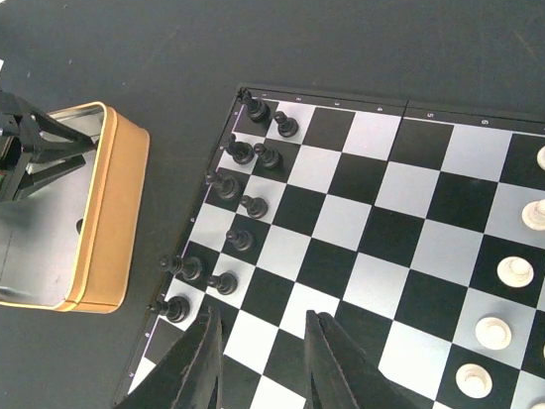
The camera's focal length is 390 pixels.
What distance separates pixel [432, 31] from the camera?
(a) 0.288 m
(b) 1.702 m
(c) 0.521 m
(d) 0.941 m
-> a
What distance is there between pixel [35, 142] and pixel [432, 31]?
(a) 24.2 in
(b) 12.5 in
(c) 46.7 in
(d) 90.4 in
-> b
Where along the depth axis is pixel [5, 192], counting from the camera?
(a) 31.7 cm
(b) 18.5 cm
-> a
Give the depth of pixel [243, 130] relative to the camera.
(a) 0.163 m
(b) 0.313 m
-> b
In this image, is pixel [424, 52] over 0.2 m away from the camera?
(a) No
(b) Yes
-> b
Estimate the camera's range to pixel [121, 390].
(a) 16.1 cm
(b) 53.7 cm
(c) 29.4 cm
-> c
